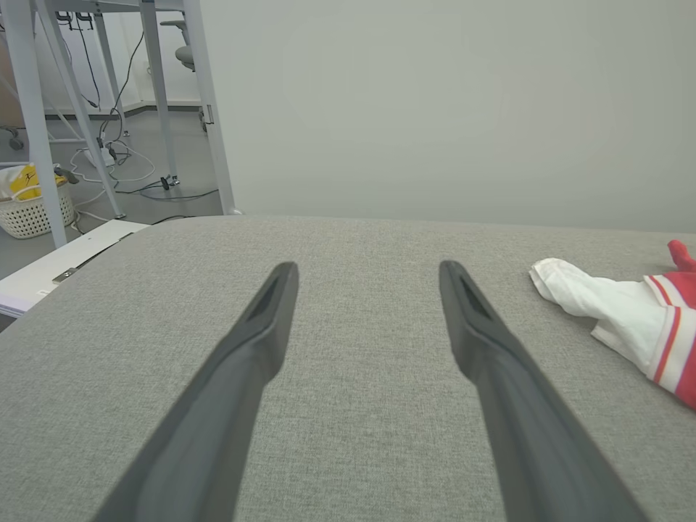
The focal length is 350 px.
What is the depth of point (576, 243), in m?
0.409
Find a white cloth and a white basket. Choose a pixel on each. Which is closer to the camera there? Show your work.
White cloth: at (613, 301), depth: about 26.3 cm
White basket: at (21, 216), depth: about 109.8 cm
Depths: 26.3 < 109.8
Closer to the camera: white cloth
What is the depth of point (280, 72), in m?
0.603
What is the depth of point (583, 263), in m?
0.364
